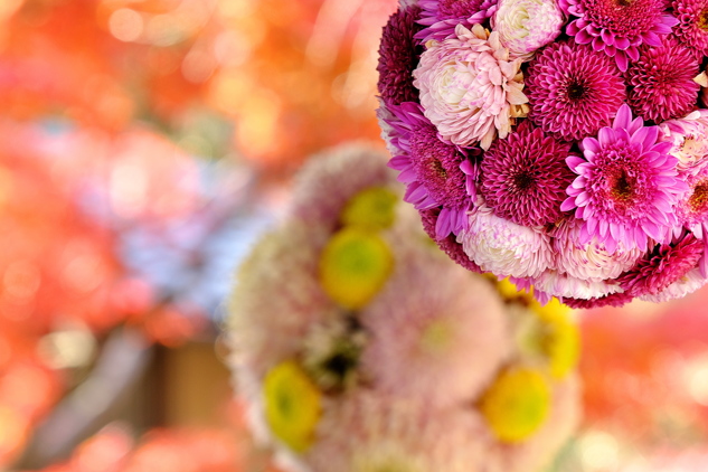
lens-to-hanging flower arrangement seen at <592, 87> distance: 0.486 m.
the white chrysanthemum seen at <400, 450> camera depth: 0.678 m.
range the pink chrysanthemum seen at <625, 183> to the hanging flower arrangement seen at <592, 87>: 0.042 m.
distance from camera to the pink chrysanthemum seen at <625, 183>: 0.484 m.
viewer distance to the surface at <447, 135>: 0.495 m.
